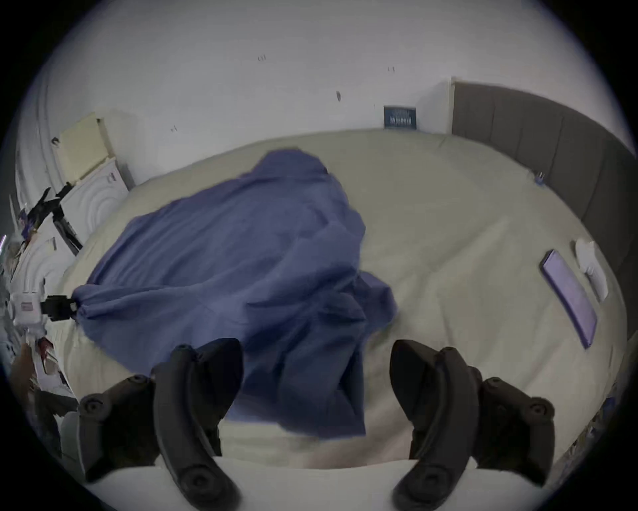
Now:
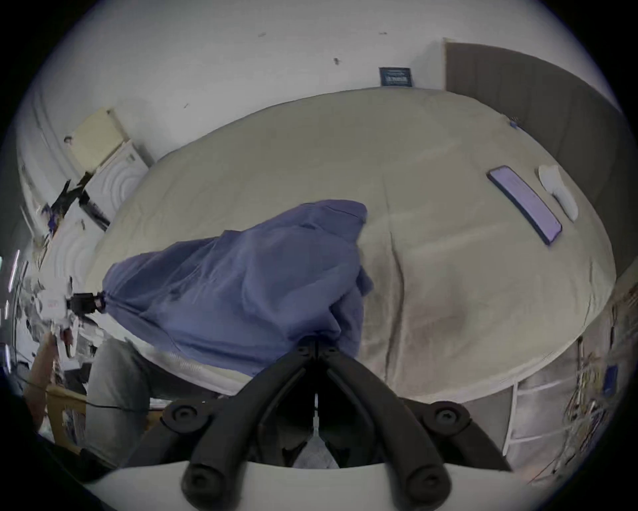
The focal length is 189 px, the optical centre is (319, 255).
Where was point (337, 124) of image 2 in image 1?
[349, 177]
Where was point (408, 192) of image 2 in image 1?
[477, 331]
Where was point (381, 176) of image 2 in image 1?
[439, 296]
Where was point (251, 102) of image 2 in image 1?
[242, 134]
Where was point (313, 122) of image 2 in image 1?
hidden
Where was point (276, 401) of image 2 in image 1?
on the gripper
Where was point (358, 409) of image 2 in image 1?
on the gripper
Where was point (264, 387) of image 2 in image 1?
on the gripper
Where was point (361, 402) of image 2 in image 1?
on the gripper
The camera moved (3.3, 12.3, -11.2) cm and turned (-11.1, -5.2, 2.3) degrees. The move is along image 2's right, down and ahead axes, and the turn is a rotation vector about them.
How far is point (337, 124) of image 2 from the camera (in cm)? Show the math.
Same point in image 1: (349, 177)
Lens distortion: too large to triangulate
Depth ≈ 40.4 cm
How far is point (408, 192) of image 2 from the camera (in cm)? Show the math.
Same point in image 1: (477, 331)
Lens distortion: too large to triangulate
Depth ≈ 22.8 cm
